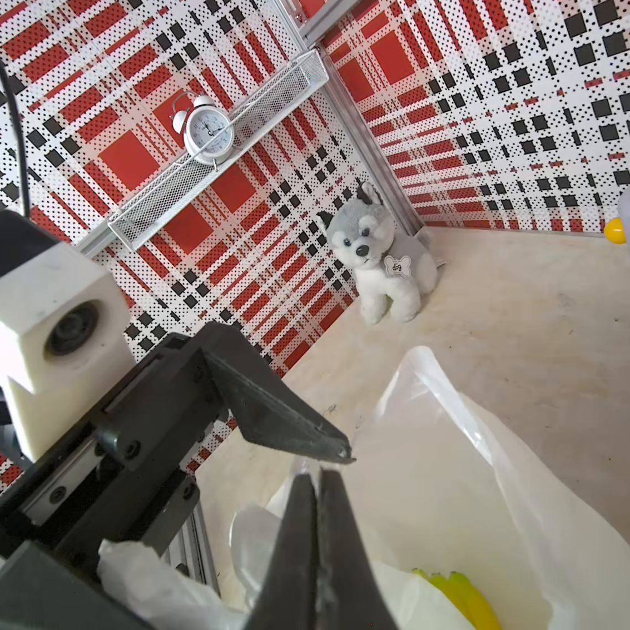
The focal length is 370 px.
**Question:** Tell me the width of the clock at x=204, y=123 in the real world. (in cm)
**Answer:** 8.4

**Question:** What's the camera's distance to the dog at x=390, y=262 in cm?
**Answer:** 64.0

